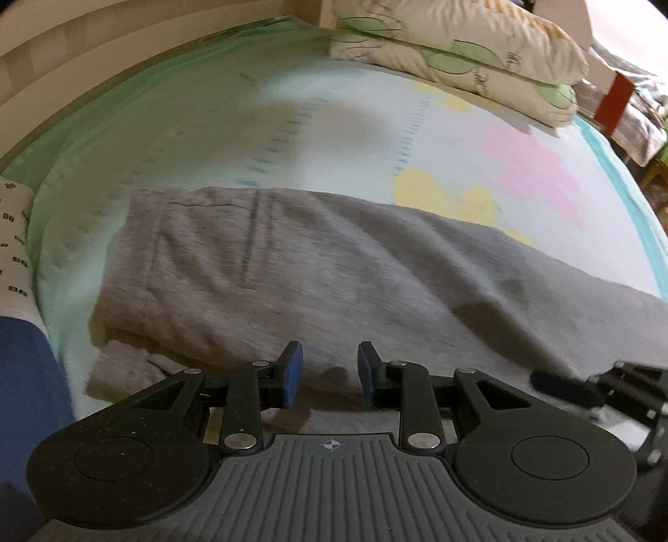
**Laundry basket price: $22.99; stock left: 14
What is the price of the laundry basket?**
$22.99

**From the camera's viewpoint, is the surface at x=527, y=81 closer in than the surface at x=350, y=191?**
no

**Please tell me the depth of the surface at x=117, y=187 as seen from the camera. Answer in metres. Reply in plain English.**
The distance from the camera to the surface at x=117, y=187 is 0.280m.

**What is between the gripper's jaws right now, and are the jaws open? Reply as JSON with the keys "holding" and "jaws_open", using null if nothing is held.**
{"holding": null, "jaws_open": true}

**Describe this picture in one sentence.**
A black gripper with open jaws is in front of a grey garment lying on a bed with a pastel sheet, with patterned bedding stacked at the far end.

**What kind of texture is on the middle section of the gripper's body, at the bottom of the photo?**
Parallel ridges

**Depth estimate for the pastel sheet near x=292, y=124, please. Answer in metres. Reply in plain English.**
The z-distance from the camera to the pastel sheet near x=292, y=124 is 0.383m.

